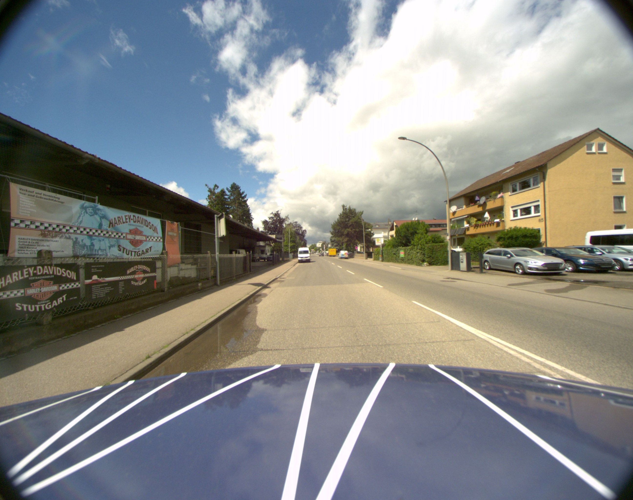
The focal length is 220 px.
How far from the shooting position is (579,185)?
20.7 metres

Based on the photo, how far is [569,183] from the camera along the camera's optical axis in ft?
67.9

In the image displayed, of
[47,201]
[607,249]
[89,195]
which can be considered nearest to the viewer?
[47,201]

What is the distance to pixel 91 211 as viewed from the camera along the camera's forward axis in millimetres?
5604

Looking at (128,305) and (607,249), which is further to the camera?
(607,249)

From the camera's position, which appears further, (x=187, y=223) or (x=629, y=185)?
(x=629, y=185)

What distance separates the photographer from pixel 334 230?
5485cm

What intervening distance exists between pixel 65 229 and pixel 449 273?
17925 mm

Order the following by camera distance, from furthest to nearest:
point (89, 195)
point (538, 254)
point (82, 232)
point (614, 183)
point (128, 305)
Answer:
point (614, 183) > point (538, 254) > point (89, 195) > point (128, 305) > point (82, 232)

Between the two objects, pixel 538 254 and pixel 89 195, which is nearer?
pixel 89 195

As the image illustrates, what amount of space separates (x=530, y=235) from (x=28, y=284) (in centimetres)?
2954

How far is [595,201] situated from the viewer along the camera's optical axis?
2083cm

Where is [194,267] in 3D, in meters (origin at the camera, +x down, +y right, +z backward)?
(0.69, -5.77, -10.37)

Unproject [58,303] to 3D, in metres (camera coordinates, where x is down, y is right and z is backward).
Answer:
(0.89, -4.55, -3.89)

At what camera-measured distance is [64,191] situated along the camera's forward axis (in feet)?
29.1

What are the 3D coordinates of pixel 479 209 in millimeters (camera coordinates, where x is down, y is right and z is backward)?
(-5458, 20744, -28511)

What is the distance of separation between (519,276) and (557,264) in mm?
1647

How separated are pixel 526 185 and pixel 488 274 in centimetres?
1951

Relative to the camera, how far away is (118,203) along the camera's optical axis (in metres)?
11.2

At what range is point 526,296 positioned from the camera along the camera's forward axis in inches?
316

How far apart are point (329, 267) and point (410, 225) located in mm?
9844

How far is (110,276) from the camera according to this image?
16.3 ft

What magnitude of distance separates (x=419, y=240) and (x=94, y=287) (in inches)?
858
